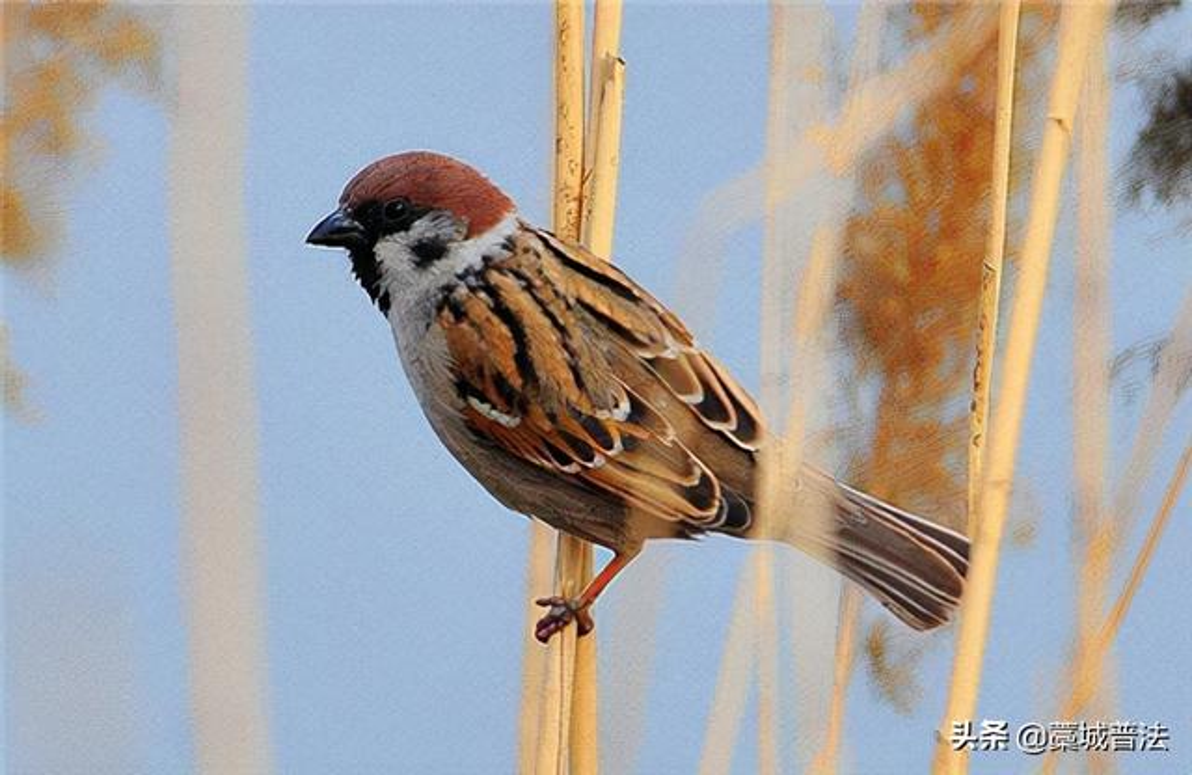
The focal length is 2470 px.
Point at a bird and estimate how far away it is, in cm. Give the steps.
Position in the image: (596, 397)
Edges: (334, 213), (937, 626)
Span in the image = √((937 - 334)² + (626 - 213)²) = 731 px
True span ≈ 13.4 cm
Depth = focal length × true span / span in the image = 2470 × 13.4 / 731 = 45.3 cm
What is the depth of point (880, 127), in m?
0.38
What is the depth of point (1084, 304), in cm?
39.8
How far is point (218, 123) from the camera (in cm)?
32.6
